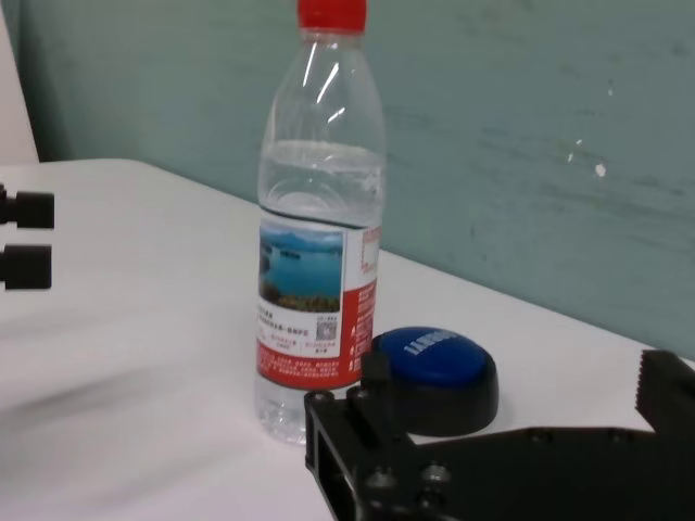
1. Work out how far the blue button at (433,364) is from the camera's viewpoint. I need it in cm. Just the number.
37.5
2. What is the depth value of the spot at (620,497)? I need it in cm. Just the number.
10.1
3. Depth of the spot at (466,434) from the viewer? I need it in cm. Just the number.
37.7
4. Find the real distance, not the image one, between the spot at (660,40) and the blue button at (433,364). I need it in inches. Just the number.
11.3
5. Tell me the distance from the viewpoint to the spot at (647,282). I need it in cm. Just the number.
51.0
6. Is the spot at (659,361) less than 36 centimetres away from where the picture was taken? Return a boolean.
true
